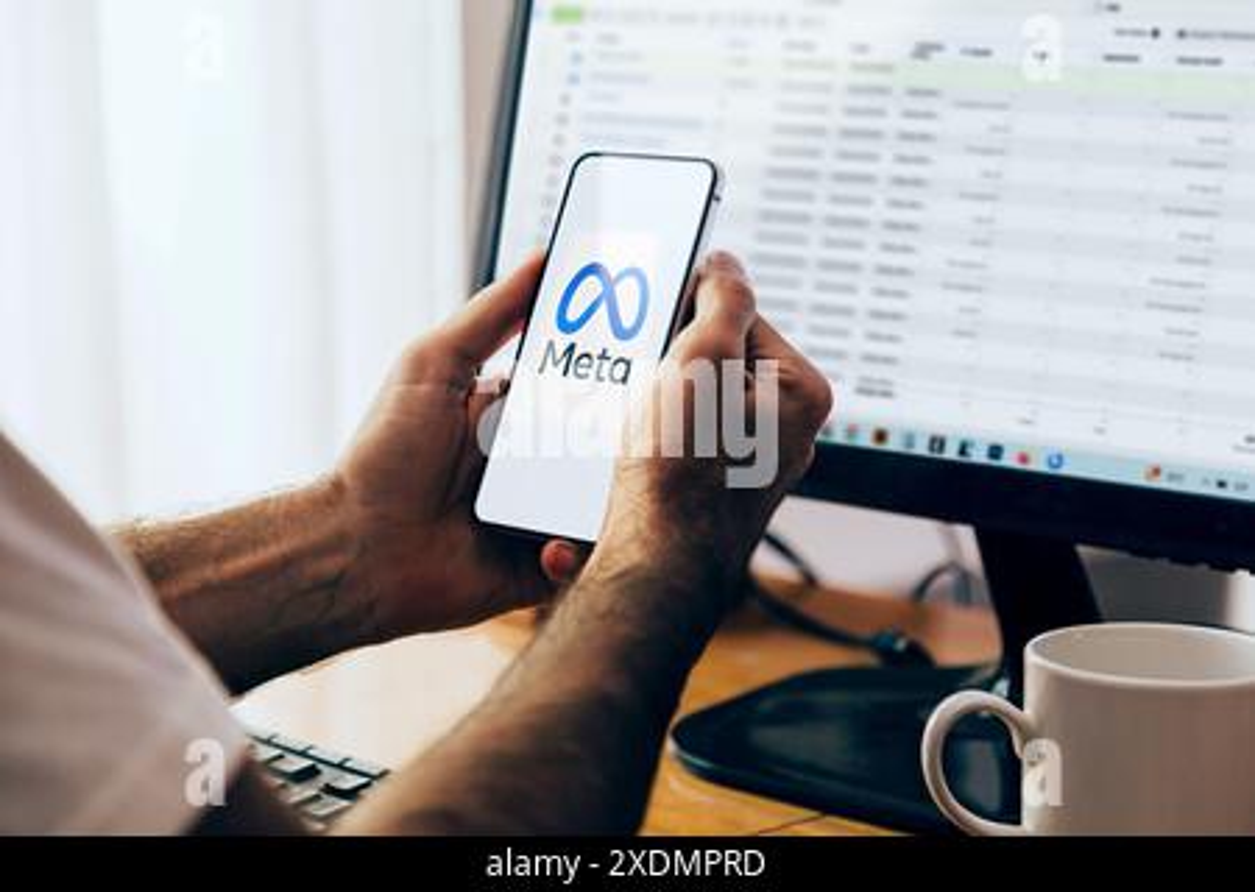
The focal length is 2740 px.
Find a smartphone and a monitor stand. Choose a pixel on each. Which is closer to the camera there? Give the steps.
Smartphone: pixel (595, 338), depth ~ 124.0 cm
Monitor stand: pixel (891, 709), depth ~ 138.0 cm
Compare the depths: 124.0 < 138.0
Closer to the camera: smartphone
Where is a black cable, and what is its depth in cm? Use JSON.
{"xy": [826, 631], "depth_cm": 155.6}
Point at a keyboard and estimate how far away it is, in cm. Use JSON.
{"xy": [313, 779], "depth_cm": 118.2}
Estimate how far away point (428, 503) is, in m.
1.30
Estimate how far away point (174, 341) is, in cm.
160.4
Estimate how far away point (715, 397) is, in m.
1.13
